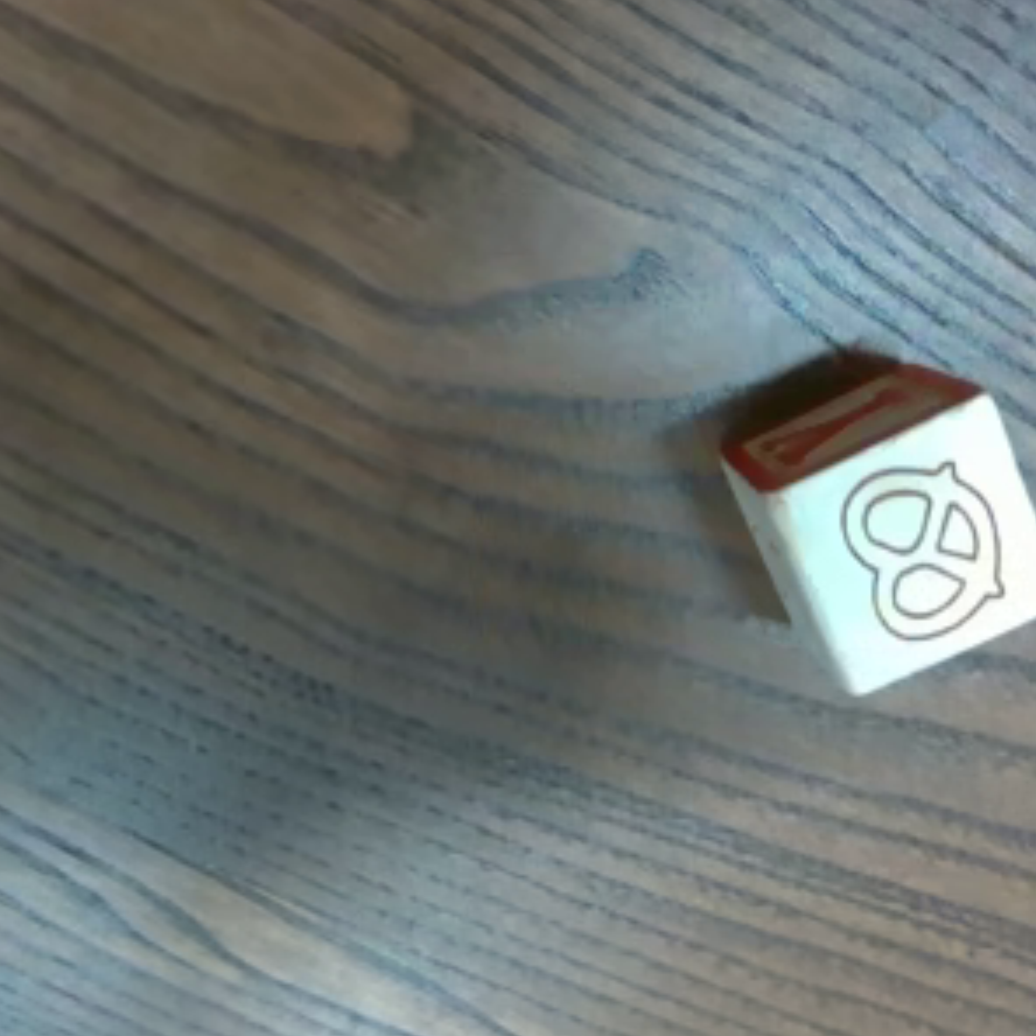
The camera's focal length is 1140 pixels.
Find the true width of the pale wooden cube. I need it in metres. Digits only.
0.031
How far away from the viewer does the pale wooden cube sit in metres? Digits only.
0.138
